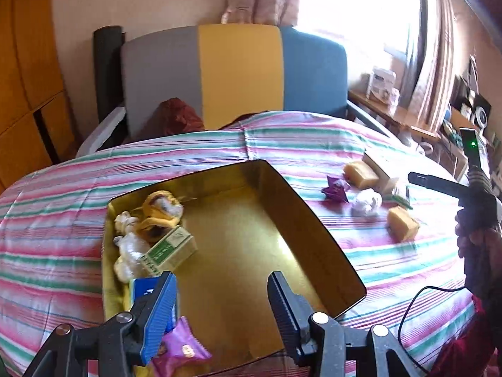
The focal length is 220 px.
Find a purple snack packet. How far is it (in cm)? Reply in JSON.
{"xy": [180, 347], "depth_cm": 18.2}
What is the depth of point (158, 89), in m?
0.836
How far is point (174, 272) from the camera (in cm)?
28.2
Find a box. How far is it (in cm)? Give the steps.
Pixel: (176, 246)
Opposite edges: (148, 271), (190, 234)
Apparent span = √((190 - 148)² + (271 - 234)²) = 56 px
Actual span ≈ 7.0 cm
Depth = focal length · actual span / apparent span = 220 · 7.0 / 56 = 27.5 cm
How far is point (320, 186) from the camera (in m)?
0.394
